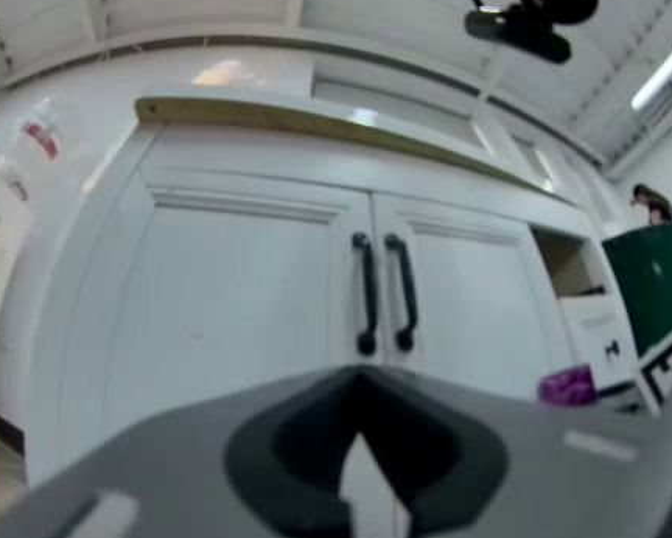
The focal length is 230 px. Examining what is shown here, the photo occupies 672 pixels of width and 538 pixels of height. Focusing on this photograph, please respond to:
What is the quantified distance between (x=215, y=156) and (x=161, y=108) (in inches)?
4.87

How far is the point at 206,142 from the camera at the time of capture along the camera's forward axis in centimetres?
25.9

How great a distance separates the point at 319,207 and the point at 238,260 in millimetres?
103

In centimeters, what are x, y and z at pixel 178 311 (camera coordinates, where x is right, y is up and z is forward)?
(-13.6, -3.8, 18.3)

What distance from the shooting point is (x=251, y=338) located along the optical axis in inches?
7.45

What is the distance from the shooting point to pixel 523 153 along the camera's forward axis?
188.0 cm

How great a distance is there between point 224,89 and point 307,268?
0.275 m

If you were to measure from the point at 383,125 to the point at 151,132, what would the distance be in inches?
13.03

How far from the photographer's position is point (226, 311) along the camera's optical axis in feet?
0.634

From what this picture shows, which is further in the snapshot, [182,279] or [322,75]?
[322,75]

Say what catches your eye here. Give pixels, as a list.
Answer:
- cloth (567, 387)

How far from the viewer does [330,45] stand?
4.932ft

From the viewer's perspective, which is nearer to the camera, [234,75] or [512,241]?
[512,241]

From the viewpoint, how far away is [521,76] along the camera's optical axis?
1540 millimetres

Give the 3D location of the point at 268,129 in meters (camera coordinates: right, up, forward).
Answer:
(-0.097, 0.192, 0.289)

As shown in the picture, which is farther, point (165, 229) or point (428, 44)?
point (428, 44)

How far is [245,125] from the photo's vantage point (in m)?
0.280

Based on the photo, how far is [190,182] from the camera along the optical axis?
0.758 feet
